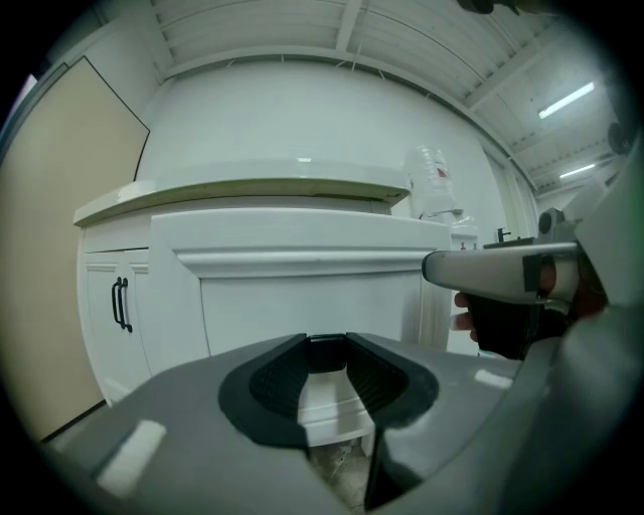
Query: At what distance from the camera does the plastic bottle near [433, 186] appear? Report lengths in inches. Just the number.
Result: 26.5
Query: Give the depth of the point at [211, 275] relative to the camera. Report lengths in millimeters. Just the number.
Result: 112
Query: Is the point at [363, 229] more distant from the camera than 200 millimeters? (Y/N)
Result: N.
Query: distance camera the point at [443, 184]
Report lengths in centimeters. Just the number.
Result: 64.5
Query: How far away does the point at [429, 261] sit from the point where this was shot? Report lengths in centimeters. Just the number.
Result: 10.1
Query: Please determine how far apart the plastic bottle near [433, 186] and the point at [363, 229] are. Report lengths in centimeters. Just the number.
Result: 86.9
